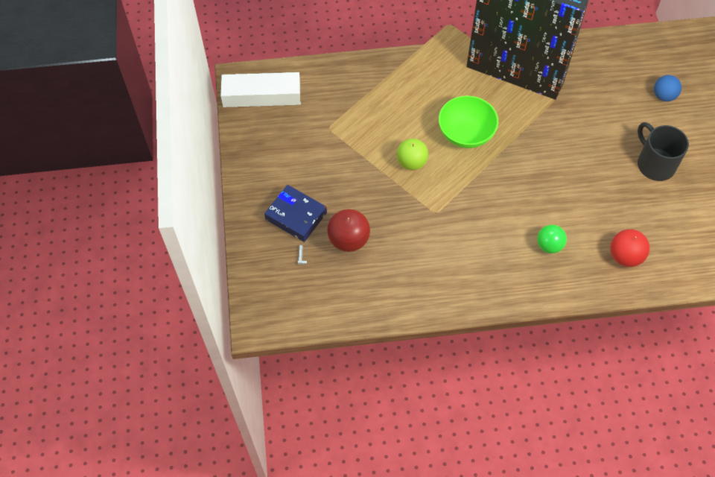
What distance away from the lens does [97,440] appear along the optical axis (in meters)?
2.64

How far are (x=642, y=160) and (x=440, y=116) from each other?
0.42 m

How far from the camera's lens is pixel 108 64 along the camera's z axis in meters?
2.63

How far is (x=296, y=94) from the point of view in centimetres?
199.2

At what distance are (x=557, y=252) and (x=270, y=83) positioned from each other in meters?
0.70

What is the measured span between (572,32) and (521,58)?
0.15 m

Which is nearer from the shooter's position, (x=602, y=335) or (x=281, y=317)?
(x=281, y=317)

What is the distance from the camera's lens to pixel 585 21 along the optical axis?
3.35 meters

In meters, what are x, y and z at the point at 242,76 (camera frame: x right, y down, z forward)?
(-0.247, -0.348, 2.010)

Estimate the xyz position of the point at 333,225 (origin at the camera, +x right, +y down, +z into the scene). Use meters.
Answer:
(-0.047, -0.025, 1.809)

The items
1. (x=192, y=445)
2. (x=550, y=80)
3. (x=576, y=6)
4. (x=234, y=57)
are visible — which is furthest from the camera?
(x=234, y=57)

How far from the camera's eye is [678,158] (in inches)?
73.22

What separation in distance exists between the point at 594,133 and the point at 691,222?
0.28 metres

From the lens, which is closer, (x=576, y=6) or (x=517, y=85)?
(x=576, y=6)

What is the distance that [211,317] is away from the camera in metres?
1.65

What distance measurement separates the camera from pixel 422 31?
3334 millimetres

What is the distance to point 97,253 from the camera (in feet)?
9.59
